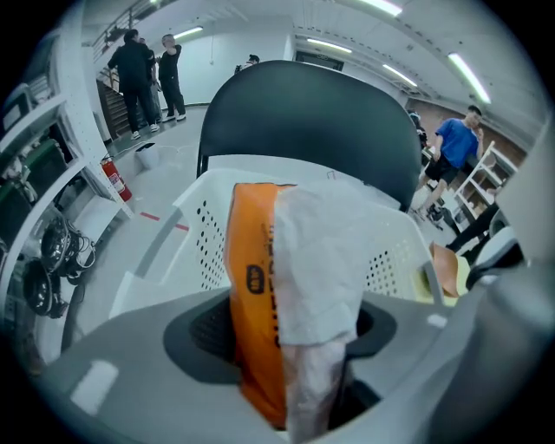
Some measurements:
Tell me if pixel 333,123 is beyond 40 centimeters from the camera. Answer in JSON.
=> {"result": false}
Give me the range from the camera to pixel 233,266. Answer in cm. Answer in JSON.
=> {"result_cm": 7.9}
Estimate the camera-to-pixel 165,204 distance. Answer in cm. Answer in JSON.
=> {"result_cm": 86.2}
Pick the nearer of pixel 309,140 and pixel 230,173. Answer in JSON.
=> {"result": "pixel 230,173"}
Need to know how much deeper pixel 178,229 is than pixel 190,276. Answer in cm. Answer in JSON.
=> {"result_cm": 61.2}
